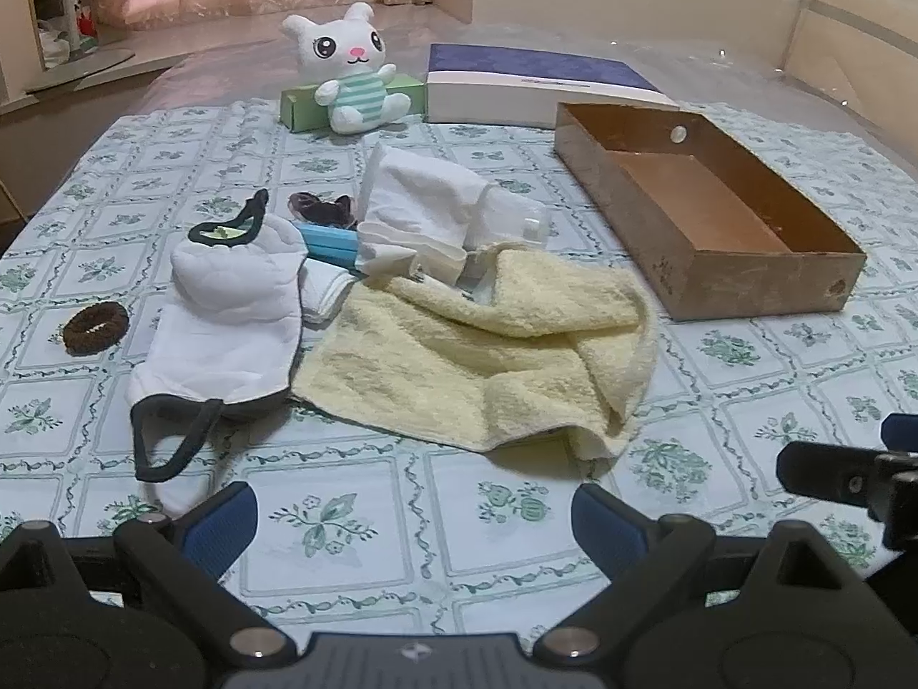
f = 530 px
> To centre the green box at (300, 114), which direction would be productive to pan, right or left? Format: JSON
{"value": "left"}
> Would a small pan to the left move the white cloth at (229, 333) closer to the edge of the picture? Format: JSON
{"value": "no"}
